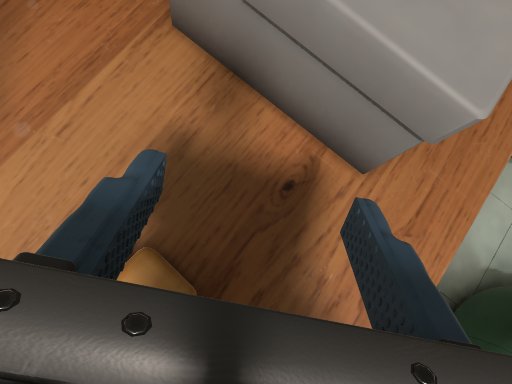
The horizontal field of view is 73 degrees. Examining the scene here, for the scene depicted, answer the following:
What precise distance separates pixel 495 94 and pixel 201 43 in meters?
0.20

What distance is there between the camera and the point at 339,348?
0.06 m

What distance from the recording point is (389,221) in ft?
0.88

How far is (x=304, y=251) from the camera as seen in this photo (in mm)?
253

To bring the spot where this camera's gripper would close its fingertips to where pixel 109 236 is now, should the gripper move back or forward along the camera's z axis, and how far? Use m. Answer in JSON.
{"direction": "back", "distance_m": 0.061}

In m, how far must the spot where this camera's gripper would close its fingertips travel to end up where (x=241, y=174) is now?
0.11

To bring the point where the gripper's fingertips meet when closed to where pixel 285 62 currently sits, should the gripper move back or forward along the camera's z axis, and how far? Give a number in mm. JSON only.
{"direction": "forward", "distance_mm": 66}

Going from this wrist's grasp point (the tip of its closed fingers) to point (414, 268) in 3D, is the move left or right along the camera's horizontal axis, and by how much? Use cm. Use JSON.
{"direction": "right", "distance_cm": 5.0}

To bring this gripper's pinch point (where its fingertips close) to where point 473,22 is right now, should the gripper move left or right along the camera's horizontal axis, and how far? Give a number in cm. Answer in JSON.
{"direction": "right", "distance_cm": 10.2}

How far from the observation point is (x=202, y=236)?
24.4cm

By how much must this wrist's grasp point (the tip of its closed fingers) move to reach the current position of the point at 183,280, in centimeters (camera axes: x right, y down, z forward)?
(-4.4, 5.1, 5.3)

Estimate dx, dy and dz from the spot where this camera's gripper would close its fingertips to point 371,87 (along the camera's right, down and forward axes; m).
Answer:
(0.059, -0.056, 0.029)

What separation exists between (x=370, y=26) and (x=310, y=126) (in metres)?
0.11

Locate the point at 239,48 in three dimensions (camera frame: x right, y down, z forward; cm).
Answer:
(-1.1, -9.8, 23.9)

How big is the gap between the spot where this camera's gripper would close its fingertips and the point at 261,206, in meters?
0.10

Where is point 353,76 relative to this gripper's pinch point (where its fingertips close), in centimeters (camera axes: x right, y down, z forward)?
(5.0, -6.2, 3.1)

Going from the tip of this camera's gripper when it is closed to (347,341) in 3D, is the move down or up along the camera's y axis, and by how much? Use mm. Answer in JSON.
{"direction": "down", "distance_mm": 26}

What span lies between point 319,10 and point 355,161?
0.12 m

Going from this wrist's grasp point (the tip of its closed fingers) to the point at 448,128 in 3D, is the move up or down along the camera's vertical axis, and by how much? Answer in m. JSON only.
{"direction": "up", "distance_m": 0.032}

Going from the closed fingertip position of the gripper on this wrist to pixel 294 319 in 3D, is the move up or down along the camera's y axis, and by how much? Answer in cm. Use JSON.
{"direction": "down", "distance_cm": 2.3}
